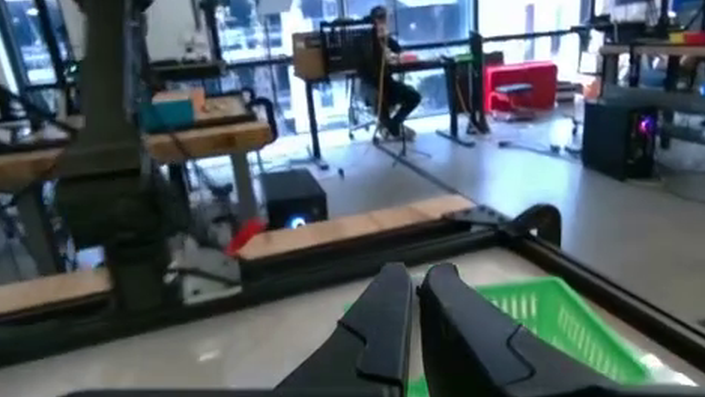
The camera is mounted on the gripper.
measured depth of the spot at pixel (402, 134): 4246 mm.
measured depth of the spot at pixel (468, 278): 472 mm.
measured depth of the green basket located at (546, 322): 341 mm.
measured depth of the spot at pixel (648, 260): 2073 mm.
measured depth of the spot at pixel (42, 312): 466 mm.
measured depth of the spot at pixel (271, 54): 4102 mm.
